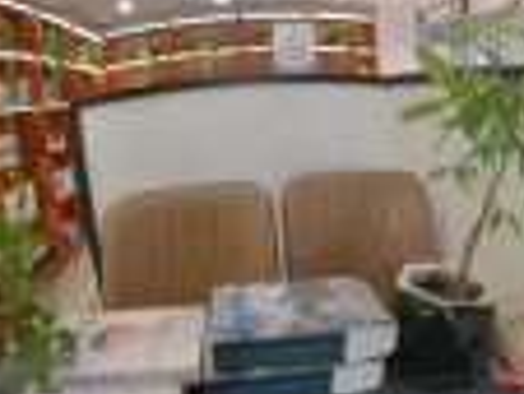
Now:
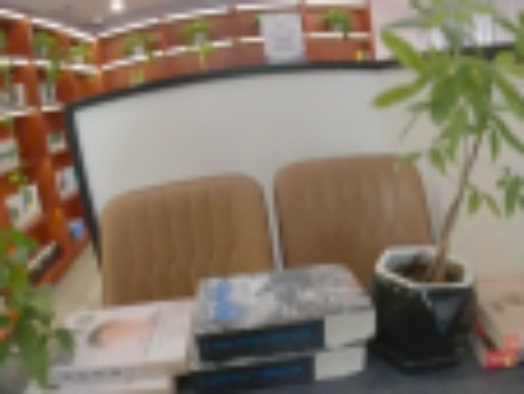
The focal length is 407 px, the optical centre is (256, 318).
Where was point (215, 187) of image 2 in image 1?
[223, 193]
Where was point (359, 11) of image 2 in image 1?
[365, 26]
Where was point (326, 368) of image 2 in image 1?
[345, 382]
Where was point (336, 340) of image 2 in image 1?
[356, 354]
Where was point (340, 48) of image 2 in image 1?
[345, 62]
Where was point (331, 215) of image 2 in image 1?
[338, 228]
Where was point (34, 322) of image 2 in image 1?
[35, 321]
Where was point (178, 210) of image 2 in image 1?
[184, 215]
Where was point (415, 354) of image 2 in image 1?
[433, 371]
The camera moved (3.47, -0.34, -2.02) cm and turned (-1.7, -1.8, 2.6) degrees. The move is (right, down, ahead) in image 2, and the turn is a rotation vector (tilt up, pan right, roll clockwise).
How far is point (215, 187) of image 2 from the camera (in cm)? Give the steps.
In image 1: (223, 193)
Lens distortion: too large to triangulate
Depth ≈ 89.6 cm
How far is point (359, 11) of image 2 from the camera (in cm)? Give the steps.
In image 1: (365, 26)
Lens distortion: too large to triangulate
Depth ≈ 360.8 cm
